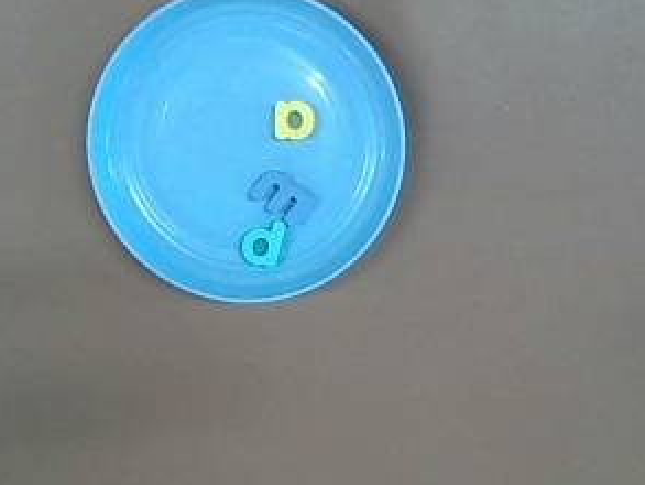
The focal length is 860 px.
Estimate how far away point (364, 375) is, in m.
0.575
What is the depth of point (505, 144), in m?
0.554
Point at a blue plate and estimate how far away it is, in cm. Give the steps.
Location: (181, 124)
Edge pixels: (89, 143), (403, 143)
Span in the image = 403 − 89 = 314 px
Physical span ≈ 19.5 cm
Distance = focal length × physical span ÷ span in the image = 860 × 19.5 ÷ 314 = 53.4 cm
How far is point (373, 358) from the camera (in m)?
0.574
